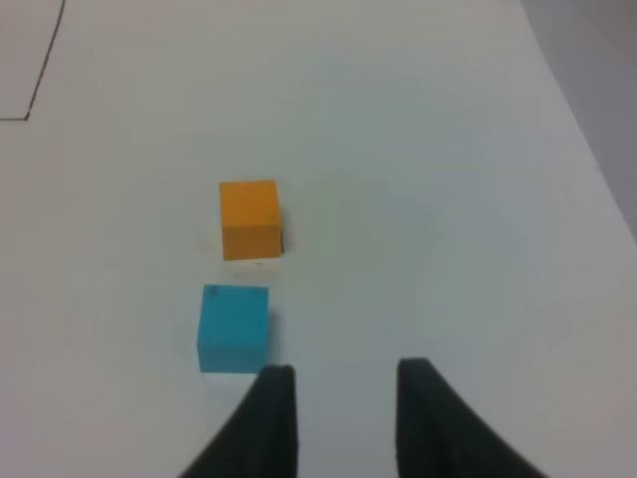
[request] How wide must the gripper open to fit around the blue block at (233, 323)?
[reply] 4cm
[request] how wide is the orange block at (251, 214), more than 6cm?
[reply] no
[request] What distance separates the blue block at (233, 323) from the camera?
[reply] 36cm
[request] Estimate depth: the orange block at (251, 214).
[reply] 41cm
